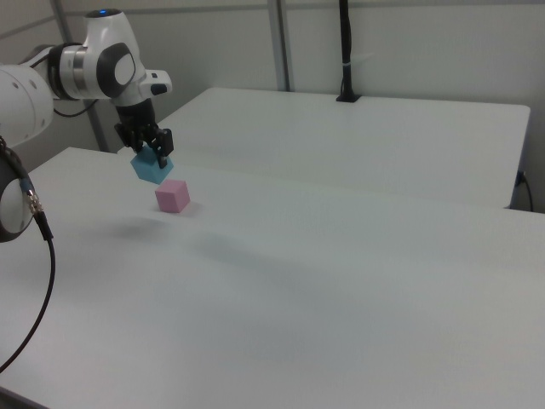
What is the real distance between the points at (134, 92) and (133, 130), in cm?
11.4
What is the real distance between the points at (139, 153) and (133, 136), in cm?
5.8
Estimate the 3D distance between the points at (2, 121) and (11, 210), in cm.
13.0
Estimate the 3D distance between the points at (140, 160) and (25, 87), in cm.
50.0
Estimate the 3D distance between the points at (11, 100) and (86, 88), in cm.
25.7
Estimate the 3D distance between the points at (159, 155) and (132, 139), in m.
0.071
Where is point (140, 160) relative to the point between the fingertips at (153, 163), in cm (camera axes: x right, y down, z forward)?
-3.2, -0.6, -0.1
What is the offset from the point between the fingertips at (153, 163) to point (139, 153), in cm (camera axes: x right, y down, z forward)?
-3.1, -2.1, -1.1
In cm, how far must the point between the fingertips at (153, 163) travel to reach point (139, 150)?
4.4
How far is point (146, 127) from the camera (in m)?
1.114
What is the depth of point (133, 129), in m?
1.135
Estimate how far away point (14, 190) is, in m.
0.620
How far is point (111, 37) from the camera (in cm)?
94.7
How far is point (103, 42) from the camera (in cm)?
93.1
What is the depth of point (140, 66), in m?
1.040
